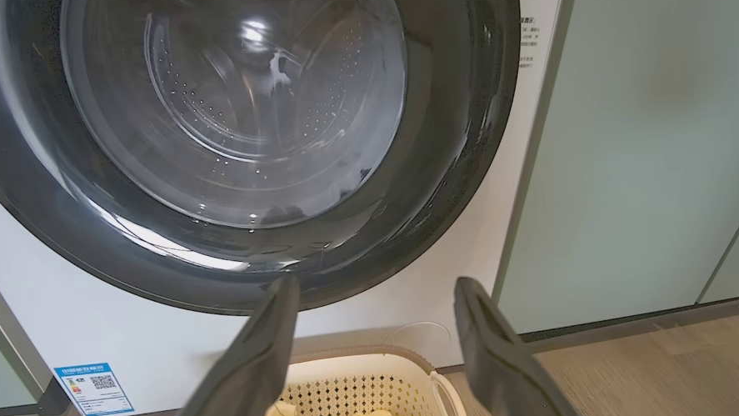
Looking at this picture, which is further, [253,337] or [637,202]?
[637,202]

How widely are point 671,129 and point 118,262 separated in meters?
0.65

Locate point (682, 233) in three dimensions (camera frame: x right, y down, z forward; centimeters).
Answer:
(47.7, 3.9, 59.8)

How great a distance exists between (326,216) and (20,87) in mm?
287

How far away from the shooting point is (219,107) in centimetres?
40.3

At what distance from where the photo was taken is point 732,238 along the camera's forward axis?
62.8cm

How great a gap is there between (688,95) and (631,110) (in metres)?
0.08

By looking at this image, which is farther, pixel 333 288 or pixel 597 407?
pixel 597 407

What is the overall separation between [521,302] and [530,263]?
0.07 meters

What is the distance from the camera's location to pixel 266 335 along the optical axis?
0.285ft

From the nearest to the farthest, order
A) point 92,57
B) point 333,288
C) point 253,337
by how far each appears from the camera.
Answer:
point 253,337 < point 92,57 < point 333,288

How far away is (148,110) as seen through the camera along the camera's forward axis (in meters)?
0.39

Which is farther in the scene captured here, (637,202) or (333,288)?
(637,202)

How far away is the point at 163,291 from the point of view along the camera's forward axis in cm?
43.2

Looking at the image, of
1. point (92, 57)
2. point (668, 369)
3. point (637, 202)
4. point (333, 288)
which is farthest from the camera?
point (668, 369)

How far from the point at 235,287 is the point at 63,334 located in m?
0.23

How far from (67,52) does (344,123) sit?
0.25 meters

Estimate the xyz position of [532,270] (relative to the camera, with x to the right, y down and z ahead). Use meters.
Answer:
(0.232, 0.089, 0.570)

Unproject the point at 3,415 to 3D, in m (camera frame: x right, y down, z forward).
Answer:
(-0.519, 0.293, 0.549)

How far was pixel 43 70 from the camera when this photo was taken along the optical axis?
0.34m

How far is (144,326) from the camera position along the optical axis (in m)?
0.49

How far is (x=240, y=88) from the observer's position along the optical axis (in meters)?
0.40

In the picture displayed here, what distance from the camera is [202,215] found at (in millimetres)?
436
